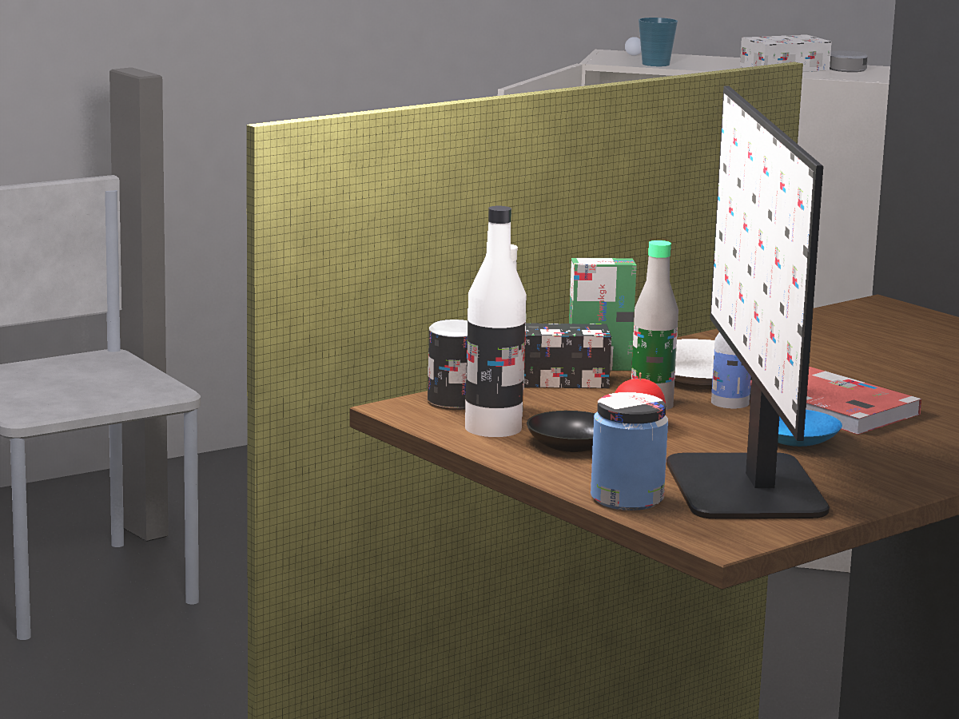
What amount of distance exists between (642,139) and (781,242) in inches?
41.56

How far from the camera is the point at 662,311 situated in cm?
306.2

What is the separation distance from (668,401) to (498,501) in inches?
22.75

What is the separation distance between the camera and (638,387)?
299.6 centimetres

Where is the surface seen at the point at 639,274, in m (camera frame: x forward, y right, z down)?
(3.690, 0.263, -0.140)

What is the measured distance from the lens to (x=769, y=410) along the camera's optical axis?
275.1 centimetres

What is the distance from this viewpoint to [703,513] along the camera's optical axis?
2.698 m

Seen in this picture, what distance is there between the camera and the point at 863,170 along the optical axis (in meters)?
4.795

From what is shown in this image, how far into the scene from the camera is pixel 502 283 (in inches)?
115.10

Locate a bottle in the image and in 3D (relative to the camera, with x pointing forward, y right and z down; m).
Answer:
(656, 324), at (3.065, 0.241, -0.047)

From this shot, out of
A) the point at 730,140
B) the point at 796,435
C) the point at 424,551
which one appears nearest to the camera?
the point at 796,435

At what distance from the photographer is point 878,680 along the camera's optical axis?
12.753ft

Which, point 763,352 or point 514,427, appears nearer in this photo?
point 763,352

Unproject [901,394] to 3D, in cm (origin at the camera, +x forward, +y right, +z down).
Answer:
(312.9, 58.7, 4.8)

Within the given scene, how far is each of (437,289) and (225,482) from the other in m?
2.208

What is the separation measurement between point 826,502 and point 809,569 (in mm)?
2374

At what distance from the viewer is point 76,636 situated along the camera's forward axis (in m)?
4.601

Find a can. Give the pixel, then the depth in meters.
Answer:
(447, 364), 3.060 meters

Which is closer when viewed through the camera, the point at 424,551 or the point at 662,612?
the point at 424,551
